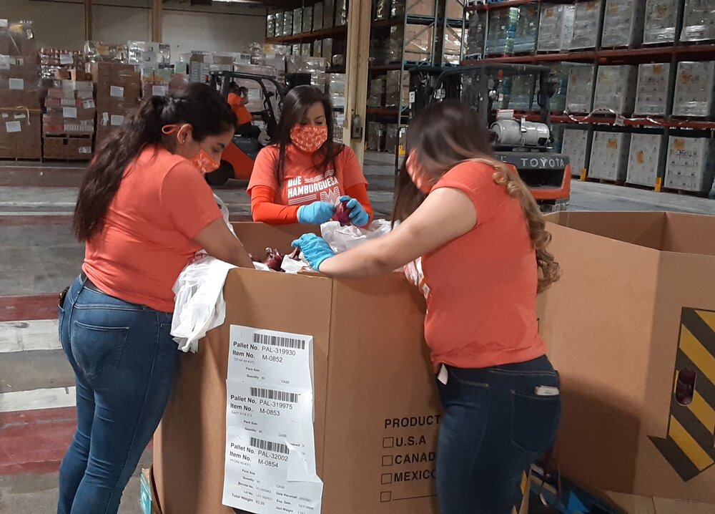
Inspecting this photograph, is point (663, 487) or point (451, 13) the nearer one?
point (663, 487)

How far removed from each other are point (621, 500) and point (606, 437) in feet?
0.61

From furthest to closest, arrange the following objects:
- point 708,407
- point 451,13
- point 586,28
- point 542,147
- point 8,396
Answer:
point 451,13 > point 586,28 > point 542,147 > point 8,396 > point 708,407

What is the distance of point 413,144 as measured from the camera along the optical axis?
5.61ft

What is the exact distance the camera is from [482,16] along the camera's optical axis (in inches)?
567

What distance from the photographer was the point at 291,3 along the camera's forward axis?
22141mm

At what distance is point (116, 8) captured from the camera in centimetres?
2256

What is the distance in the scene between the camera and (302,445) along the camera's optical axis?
1.81 m

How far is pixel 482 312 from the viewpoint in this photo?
161 centimetres

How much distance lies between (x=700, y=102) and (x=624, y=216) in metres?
8.81

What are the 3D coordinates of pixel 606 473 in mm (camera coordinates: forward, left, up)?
(2225, -765, -664)

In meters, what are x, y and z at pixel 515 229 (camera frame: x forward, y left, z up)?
(1.62, -0.35, 0.06)

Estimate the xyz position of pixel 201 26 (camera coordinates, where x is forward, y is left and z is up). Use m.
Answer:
(23.89, 5.13, 7.60)

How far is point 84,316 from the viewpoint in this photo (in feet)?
6.10

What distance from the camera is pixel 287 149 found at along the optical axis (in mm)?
3154

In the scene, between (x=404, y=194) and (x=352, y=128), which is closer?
(x=404, y=194)

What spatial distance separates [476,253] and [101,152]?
3.39ft

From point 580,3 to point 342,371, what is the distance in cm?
1212

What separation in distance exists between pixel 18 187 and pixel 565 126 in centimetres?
926

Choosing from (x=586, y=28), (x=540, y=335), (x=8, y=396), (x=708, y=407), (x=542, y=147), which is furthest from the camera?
(x=586, y=28)

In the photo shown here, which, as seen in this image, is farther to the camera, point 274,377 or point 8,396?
point 8,396

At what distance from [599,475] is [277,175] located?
1760 millimetres

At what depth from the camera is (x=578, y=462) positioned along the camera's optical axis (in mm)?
2318
